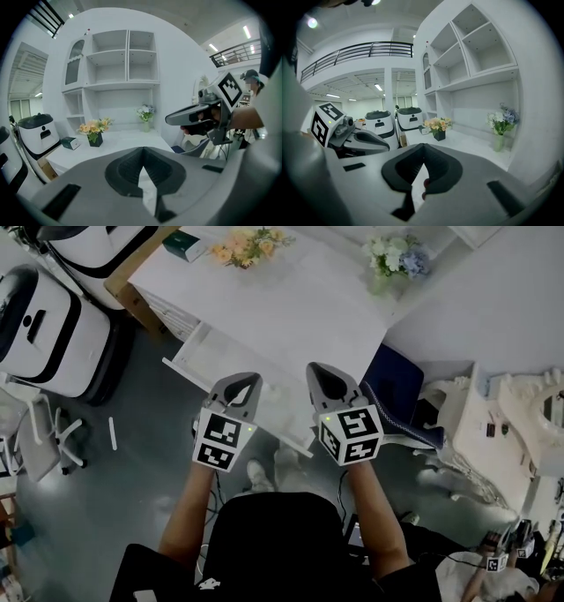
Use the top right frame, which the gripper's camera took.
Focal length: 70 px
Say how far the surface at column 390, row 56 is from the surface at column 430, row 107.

Approx. 2.279 m.

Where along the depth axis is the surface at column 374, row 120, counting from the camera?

Approx. 1.025 m.

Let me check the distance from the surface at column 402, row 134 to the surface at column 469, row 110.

Approx. 1.015 m.

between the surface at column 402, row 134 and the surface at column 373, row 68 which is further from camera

The surface at column 373, row 68.

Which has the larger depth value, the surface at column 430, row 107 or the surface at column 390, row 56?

The surface at column 390, row 56.

